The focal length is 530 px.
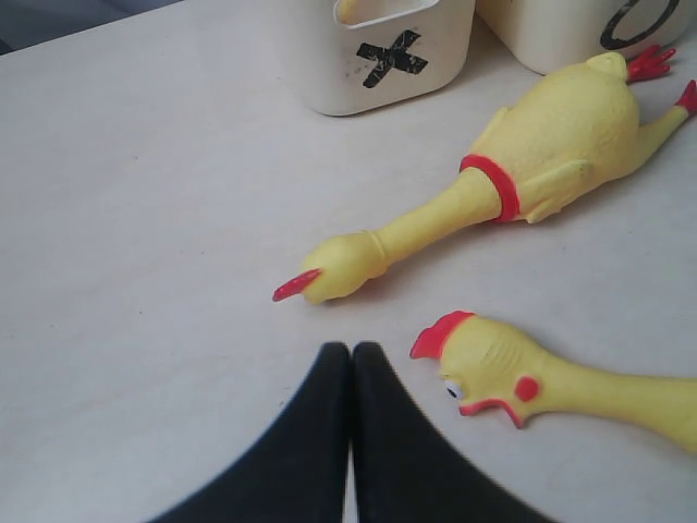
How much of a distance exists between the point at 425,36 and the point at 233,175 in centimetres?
18.8

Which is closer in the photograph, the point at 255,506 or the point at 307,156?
the point at 255,506

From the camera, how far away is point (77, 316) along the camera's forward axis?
391mm

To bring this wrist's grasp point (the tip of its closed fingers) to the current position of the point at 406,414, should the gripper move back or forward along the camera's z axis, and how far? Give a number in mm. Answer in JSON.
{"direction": "back", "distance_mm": 34}

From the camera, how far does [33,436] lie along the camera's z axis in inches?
13.69

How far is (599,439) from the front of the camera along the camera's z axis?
0.31 m

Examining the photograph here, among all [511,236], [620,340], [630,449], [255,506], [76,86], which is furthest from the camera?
[76,86]

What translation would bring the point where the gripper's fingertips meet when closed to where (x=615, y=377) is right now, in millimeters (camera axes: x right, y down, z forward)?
(146, 45, 177)

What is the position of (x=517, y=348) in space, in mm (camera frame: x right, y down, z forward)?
(96, 62, 301)

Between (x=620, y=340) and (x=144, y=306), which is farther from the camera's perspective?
(x=144, y=306)

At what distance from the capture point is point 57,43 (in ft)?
1.89

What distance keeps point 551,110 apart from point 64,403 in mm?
373

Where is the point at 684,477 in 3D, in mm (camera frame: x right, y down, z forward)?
(183, 131, 292)

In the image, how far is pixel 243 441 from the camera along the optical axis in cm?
33.0

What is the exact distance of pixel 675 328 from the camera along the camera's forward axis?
13.23 inches

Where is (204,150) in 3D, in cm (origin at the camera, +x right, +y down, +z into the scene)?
(-12.4, -7.4, 46.5)

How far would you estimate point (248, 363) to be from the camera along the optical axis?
0.36m

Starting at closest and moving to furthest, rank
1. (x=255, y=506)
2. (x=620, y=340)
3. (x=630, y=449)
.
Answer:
(x=255, y=506) → (x=630, y=449) → (x=620, y=340)

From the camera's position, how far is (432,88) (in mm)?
461

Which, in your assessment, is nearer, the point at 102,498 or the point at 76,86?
the point at 102,498

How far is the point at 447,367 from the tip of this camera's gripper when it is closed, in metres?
0.20

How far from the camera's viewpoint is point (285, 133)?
46.5cm

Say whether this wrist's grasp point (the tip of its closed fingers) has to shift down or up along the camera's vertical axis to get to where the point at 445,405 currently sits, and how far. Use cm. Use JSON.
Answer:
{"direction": "down", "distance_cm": 7.1}

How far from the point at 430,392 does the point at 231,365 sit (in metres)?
0.13

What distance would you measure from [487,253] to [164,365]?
23.5 centimetres

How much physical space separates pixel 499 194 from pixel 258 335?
0.610 feet

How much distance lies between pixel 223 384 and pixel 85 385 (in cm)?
9.5
